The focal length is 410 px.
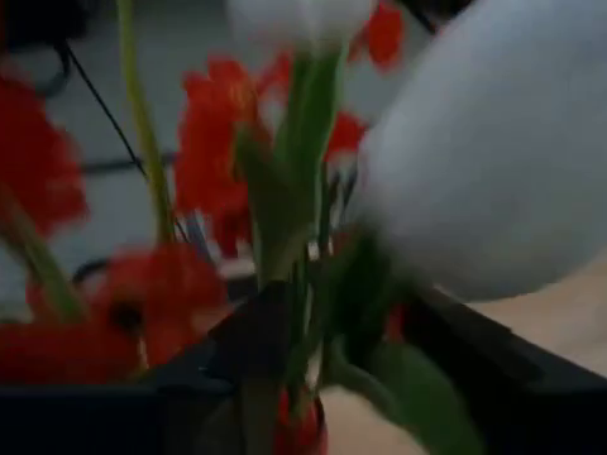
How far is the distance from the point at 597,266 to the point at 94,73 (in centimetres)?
210.2

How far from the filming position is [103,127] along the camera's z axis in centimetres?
172.7

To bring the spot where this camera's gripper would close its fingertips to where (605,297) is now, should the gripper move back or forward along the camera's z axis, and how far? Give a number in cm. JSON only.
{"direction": "forward", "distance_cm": 30.2}

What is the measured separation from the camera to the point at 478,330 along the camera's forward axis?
0.075 m

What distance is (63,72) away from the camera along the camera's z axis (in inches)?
74.77

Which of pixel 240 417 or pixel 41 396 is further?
pixel 240 417

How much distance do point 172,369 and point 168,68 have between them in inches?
85.52

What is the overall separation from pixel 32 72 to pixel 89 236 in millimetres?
991

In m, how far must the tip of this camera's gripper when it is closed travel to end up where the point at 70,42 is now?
2.437

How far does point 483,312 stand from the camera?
1.275 ft

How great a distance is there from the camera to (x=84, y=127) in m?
1.716

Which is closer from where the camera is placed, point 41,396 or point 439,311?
point 41,396

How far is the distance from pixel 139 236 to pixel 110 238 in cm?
9.7

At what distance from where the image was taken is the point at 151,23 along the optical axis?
2.192 metres

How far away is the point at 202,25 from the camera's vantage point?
7.308 feet

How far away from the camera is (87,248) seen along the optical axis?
1400mm

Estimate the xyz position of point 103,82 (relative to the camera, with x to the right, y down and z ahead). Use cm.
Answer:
(-91.6, -66.2, 188.3)

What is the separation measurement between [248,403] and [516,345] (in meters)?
0.047

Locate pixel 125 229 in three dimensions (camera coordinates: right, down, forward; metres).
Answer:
(-0.629, 0.007, 1.459)

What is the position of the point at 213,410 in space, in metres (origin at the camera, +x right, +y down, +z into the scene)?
(-0.011, 0.022, 0.049)

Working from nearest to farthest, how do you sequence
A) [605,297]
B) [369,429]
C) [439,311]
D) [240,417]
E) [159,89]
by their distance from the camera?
[240,417] < [439,311] < [369,429] < [605,297] < [159,89]

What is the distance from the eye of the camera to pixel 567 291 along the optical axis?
0.411 metres

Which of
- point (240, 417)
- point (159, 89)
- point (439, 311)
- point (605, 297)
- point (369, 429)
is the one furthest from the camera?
point (159, 89)

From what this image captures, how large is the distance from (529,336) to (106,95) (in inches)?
76.61

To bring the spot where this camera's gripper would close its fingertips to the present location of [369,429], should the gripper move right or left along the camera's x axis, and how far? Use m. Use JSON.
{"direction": "right", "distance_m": 0.040}

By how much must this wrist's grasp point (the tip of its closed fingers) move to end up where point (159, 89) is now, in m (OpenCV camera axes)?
(-0.671, -0.657, 1.783)

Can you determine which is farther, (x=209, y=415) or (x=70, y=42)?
(x=70, y=42)
